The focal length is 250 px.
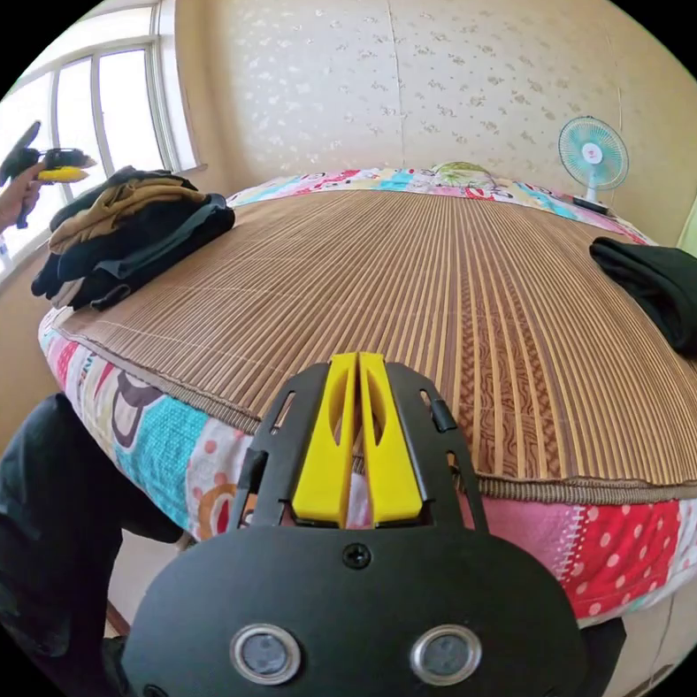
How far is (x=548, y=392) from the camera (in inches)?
5.89

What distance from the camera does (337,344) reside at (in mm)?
219

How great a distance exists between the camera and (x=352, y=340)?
0.221 metres

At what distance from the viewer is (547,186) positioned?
1.055 metres

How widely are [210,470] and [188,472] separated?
0.021m

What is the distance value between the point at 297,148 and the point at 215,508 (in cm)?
201.3

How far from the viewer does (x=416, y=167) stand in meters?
1.302

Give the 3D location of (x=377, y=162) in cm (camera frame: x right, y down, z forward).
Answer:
(17.6, -120.7, 135.6)

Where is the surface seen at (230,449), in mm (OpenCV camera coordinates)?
(-84, 70, 156)

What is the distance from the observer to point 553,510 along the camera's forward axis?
3.59 inches

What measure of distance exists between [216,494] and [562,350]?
1.018ft

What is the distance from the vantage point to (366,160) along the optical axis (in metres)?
1.368

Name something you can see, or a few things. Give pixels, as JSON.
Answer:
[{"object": "folded black garment", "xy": [670, 290]}]

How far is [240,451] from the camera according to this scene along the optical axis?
15.5 cm
